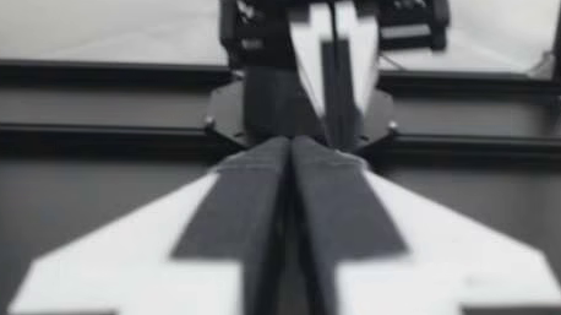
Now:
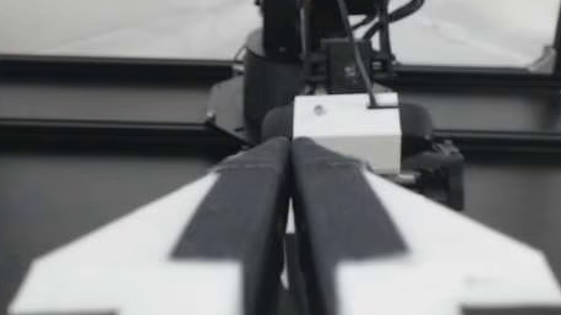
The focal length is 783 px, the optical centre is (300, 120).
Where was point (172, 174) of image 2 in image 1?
[172, 178]
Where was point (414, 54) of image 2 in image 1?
[416, 60]
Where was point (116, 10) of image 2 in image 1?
[116, 15]
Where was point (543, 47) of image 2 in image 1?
[542, 52]
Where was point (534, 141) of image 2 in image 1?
[533, 147]
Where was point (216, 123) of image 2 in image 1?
[215, 128]
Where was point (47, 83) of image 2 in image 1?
[46, 88]
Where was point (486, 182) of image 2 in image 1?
[485, 186]
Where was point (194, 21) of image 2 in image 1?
[193, 26]
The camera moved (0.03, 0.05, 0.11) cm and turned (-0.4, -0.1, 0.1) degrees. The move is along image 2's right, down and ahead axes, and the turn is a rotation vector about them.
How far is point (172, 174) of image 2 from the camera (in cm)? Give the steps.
Match in image 1: (172, 178)
Lens distortion: small
With the camera's turn undone = (172, 178) rotated by (0.4, 0.1, -0.1) degrees = (174, 173)
Shift in x = 174 - 172 = 2 px, too small to triangulate
Depth by eye: about 71.3 cm
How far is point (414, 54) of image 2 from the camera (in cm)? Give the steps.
Match in image 1: (416, 60)
Lens distortion: small
With the camera's turn undone = (416, 60) rotated by (0.4, 0.1, -0.1) degrees = (417, 54)
Shift in x = 417 - 414 = 3 px, too small to triangulate
Depth by eye: about 94.6 cm
